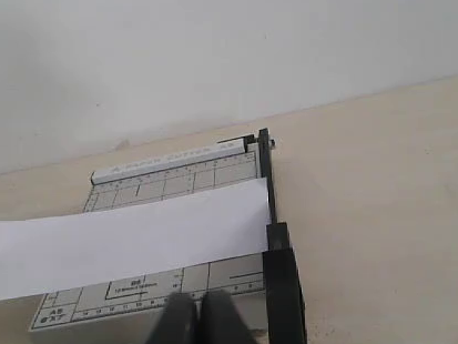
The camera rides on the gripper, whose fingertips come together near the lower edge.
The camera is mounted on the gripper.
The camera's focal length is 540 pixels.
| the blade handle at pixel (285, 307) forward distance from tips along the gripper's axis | 15.2 centimeters |
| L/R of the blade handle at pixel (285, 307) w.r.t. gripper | right |
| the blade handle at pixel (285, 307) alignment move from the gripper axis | 4.8 centimeters to the right and 9.5 centimeters down |
